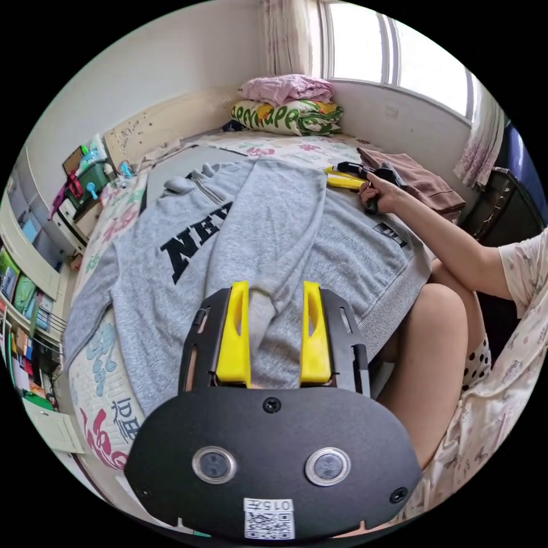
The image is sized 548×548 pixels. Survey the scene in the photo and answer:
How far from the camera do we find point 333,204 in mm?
429

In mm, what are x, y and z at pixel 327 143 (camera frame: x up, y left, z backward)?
(1085, -416, -962)

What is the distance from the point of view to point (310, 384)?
62 mm

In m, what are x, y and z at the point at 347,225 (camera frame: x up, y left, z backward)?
(0.143, -0.187, -0.382)

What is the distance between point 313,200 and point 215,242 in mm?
306

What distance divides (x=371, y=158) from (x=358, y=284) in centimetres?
73.6

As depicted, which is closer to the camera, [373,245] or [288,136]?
[373,245]

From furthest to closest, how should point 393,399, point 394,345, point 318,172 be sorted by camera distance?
1. point 318,172
2. point 394,345
3. point 393,399

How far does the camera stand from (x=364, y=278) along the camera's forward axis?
0.975 feet

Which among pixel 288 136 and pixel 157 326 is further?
pixel 288 136

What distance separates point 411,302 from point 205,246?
49.6cm

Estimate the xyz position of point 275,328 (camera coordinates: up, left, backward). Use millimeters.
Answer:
(-82, 0, -265)

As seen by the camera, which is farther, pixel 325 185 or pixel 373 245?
pixel 325 185

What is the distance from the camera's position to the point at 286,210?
41.7cm

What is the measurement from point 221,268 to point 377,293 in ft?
1.065

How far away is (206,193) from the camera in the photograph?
50.7 cm

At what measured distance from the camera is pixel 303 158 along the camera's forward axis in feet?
2.284

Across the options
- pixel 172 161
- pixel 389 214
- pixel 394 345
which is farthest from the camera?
pixel 172 161

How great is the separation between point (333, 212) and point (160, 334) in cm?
51.6

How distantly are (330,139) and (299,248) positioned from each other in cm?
147.1

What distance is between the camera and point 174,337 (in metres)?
0.264

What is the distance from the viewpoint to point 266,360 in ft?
0.786

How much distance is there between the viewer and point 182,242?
15.02 inches
